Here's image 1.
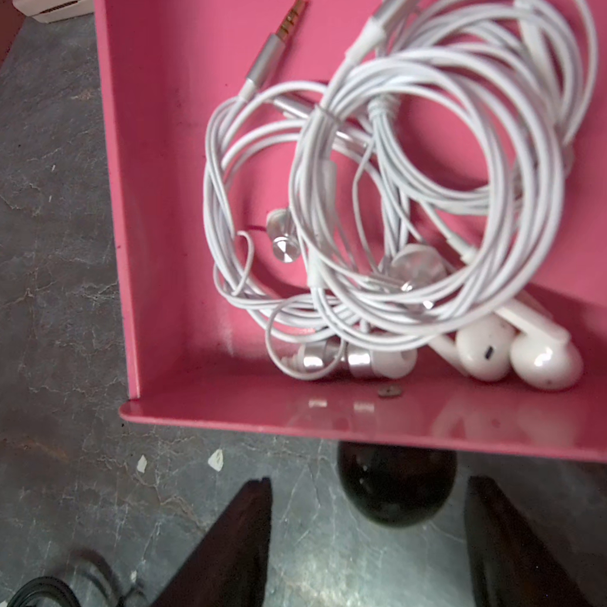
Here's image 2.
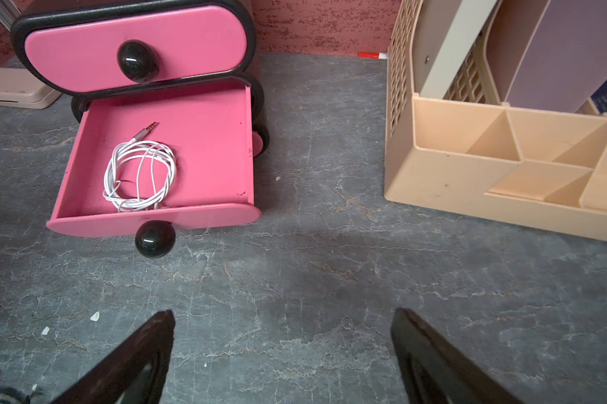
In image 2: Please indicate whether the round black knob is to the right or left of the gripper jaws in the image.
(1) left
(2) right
1
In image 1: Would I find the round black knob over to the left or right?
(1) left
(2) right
2
